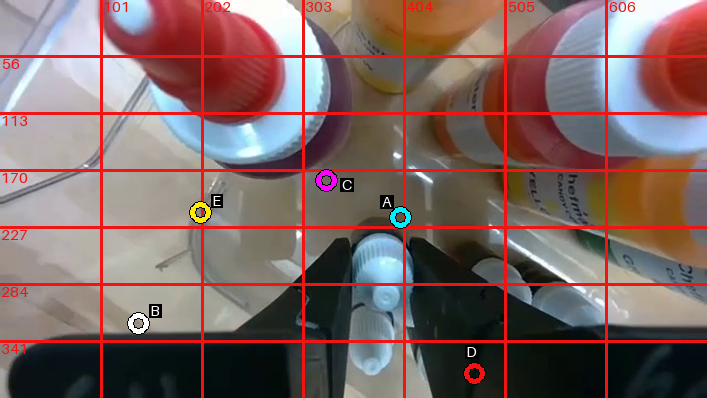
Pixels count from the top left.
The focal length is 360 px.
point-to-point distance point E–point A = 8.8 centimeters
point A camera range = 15.8 centimeters
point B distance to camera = 16.3 centimeters
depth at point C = 15.6 centimeters
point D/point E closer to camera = Point D
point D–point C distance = 10.4 centimeters
